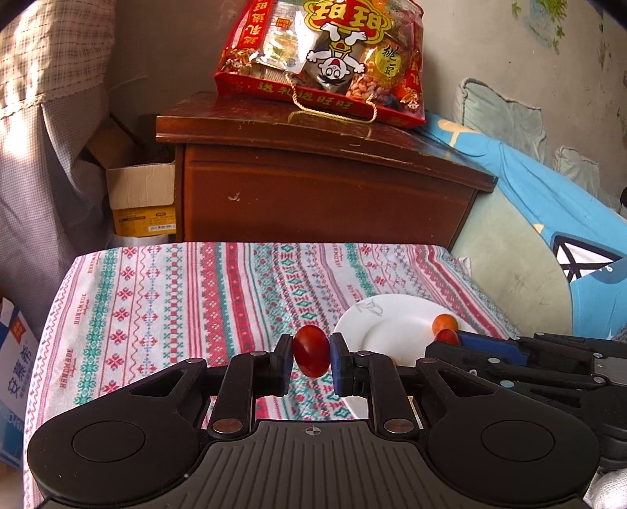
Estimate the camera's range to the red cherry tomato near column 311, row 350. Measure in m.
0.138 m
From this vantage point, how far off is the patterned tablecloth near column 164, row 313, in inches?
10.3 in
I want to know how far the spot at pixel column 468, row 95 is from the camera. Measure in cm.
52.7 cm
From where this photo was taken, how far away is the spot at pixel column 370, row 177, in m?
0.359 m
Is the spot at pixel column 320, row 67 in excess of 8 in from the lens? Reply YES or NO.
YES
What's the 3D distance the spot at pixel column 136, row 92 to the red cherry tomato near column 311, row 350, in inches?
28.7 in
